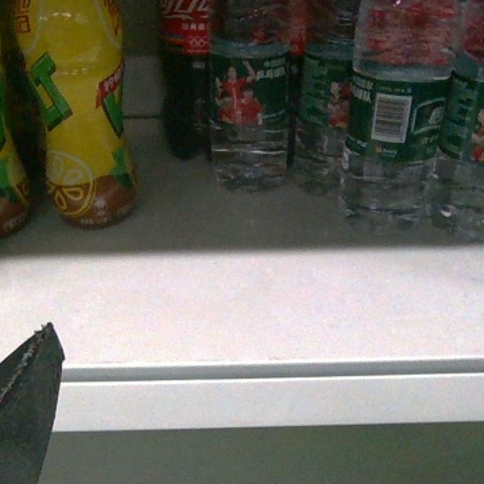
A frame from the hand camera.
Question: Left or right: where is the bottle at (410,4) relative to the jaws?
Answer: right

Question: How far away does the bottle at (410,4) sit from the point where this was shot, in inches?
Answer: 12.7

